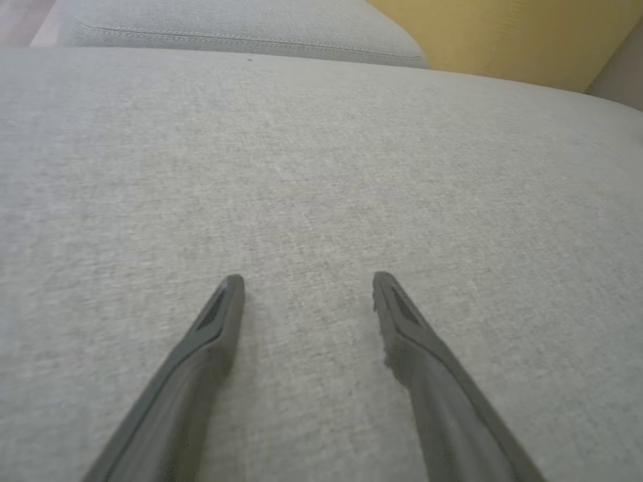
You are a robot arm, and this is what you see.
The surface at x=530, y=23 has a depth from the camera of 49.8 cm.
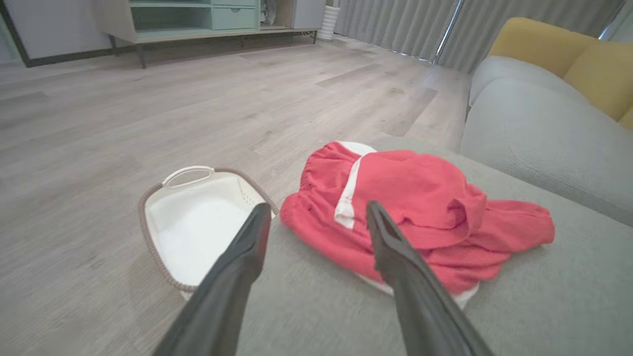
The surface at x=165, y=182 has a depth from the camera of 54.4 cm.
